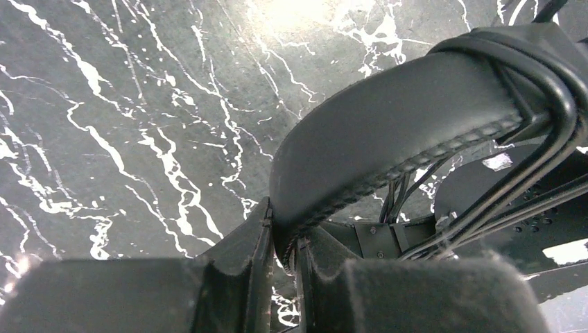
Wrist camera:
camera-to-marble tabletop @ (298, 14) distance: 235 millimetres
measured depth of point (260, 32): 241 millimetres
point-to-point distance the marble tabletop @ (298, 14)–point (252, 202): 174 millimetres
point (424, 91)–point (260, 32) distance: 194 millimetres
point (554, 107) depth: 69 millimetres
